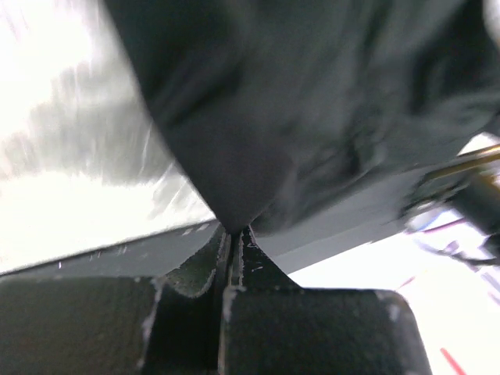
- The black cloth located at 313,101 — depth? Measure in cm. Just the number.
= 17.3
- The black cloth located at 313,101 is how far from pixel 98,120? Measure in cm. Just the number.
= 11.2
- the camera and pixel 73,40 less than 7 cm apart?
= no
